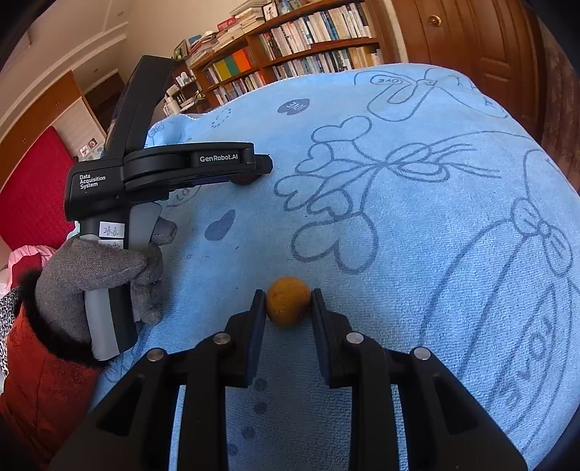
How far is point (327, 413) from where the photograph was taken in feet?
0.272

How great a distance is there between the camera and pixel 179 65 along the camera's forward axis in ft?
5.569

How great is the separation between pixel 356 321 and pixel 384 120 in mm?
234

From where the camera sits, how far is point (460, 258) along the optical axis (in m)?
0.105

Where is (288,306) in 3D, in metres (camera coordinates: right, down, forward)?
(0.000, 0.035, 0.111)

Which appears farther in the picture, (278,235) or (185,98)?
(185,98)

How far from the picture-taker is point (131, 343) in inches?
4.76

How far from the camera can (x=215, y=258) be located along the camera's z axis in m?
0.181

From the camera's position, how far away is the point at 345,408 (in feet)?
0.268

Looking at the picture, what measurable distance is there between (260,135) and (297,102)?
127 millimetres

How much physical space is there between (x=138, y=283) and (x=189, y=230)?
10.2cm

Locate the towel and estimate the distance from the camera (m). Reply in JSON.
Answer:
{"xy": [417, 225], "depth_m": 0.132}

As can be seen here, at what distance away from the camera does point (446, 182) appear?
143mm

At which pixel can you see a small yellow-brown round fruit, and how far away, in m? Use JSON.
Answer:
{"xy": [288, 306], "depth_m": 0.111}

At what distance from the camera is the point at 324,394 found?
9.0cm

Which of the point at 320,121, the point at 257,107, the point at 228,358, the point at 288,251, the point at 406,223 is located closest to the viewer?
the point at 228,358

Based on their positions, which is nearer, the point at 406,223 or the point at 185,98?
the point at 406,223

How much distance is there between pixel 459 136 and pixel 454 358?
0.219 meters

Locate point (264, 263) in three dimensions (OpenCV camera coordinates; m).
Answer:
(-0.017, 0.018, 0.159)

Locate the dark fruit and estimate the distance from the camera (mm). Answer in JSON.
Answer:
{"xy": [242, 179], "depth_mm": 226}
